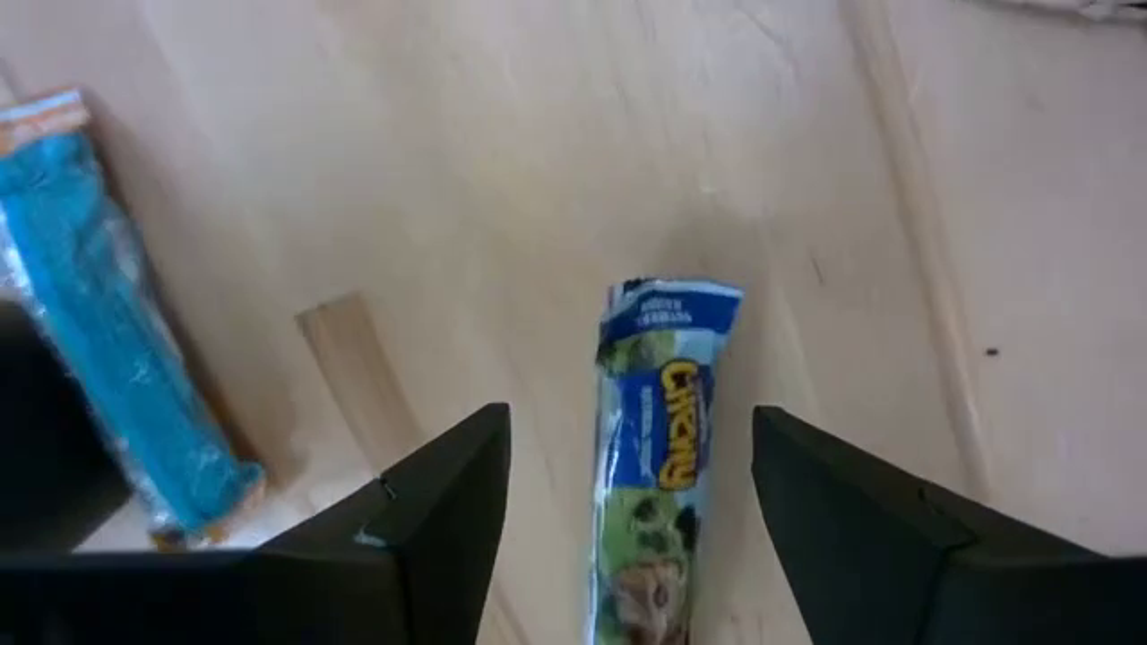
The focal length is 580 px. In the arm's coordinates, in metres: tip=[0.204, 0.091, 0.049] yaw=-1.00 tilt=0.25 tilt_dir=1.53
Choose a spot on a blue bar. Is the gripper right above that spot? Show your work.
Blue bar: pixel (108, 312)
Spot straight below the gripper: (644, 389)
Gap right in the picture ≈ -0.143 m
Gap up in the picture ≈ 0.014 m
Picture right, in the arm's axes = (cos(yaw), sin(yaw)) = (cos(-1.00), sin(-1.00)) = (0.540, -0.841)
Picture up, in the arm's axes = (-sin(yaw), cos(yaw)) = (0.841, 0.540)
Move = gap right · picture right + gap up · picture up = -0.143 · (0.540, -0.841) + 0.014 · (0.841, 0.540) = (-0.065, 0.128) m
Goal = tip + move = (0.204, 0.091) + (-0.065, 0.128) = (0.139, 0.219) m
Length of the move = √((-0.065)² + 0.128²) = 0.144 m
Lined up (within 0.02 m)? 0.144 ≥ 0.02, so no
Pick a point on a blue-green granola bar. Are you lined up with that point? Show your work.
Blue-green granola bar: pixel (662, 455)
Spot straight below the gripper: (644, 389)
Gap right in the picture ≈ 0.004 m
Gap up in the picture ≈ -0.016 m
Picture right, in the arm's axes = (cos(yaw), sin(yaw)) = (cos(-1.00), sin(-1.00)) = (0.540, -0.841)
Picture up, in the arm's axes = (-sin(yaw), cos(yaw)) = (0.841, 0.540)
Move = gap right · picture right + gap up · picture up = 0.004 · (0.540, -0.841) + (-0.016) · (0.841, 0.540) = (-0.011, -0.012) m
Goal = tip + move = (0.204, 0.091) + (-0.011, -0.012) = (0.193, 0.079) m
Length of the move = √((-0.011)² + (-0.012)²) = 0.016 m
Lined up (within 0.02 m)? 0.016 < 0.02, so yes
